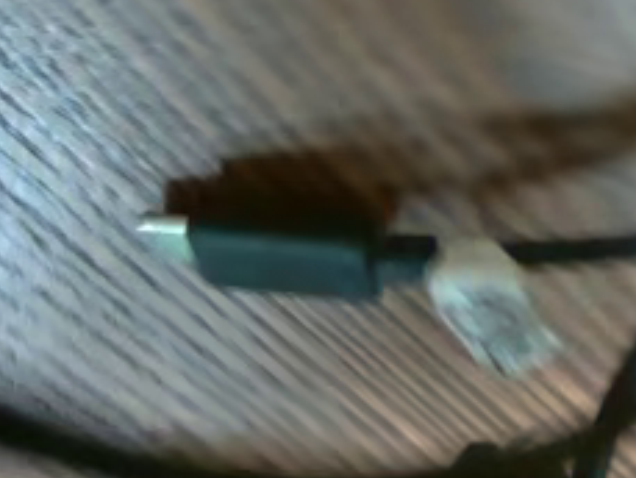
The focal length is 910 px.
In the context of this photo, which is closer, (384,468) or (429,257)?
(429,257)

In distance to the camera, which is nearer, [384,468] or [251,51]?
[251,51]

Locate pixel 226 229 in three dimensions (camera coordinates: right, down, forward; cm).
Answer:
(-1.0, -0.1, 10.8)

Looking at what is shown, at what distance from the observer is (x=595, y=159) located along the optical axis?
10.4 centimetres

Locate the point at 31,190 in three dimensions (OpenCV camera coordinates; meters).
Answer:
(-0.031, -0.006, 0.111)

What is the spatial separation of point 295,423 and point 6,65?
0.058 metres

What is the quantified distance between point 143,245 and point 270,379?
0.082 ft

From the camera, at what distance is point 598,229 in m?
0.109

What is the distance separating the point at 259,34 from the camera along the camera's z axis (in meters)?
0.099

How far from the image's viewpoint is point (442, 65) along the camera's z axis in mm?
99

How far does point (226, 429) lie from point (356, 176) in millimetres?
43

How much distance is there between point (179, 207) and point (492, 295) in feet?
0.126

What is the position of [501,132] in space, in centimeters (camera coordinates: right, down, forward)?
(2.1, -1.2, 10.3)

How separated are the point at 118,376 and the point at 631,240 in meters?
0.068

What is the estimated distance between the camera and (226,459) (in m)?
0.132

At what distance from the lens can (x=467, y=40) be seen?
9.7cm

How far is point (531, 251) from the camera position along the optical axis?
111 mm

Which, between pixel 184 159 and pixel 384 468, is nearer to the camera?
pixel 184 159

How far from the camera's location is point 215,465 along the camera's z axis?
133 millimetres

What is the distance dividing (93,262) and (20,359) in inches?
0.71

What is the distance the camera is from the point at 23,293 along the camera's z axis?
119mm
